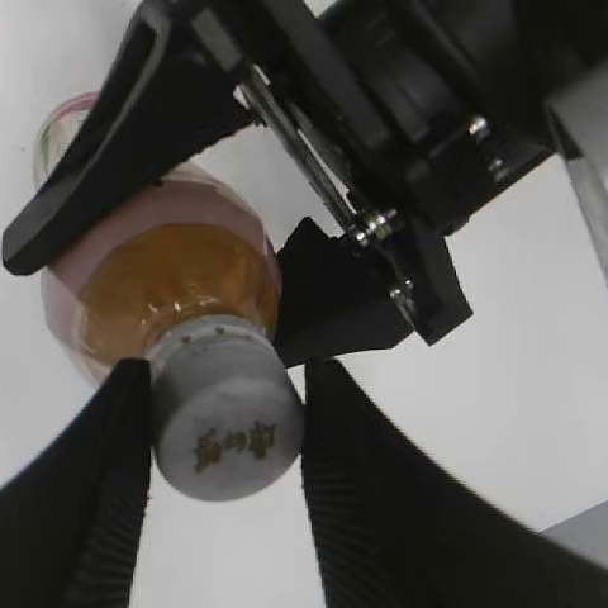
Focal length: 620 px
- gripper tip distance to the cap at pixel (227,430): 1 centimetre
